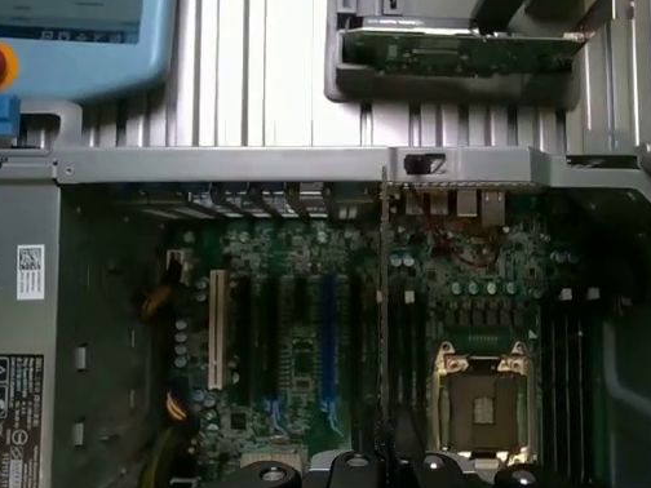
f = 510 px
> Nearer to camera: pixel (547,89), or pixel (425,171)?
Pixel (425,171) is closer to the camera.
> how far pixel (206,363) from pixel (87,345)
Around 4.9 in, point to point.
> Compute the depth of pixel (572,187) in camera coordinates.
Close to 10.0 in.
> Find the depth of pixel (206,239).
That's 15.4 in.
> How far is it from pixel (572,187) over to pixel (129,221)?
That's roughly 10.2 in.
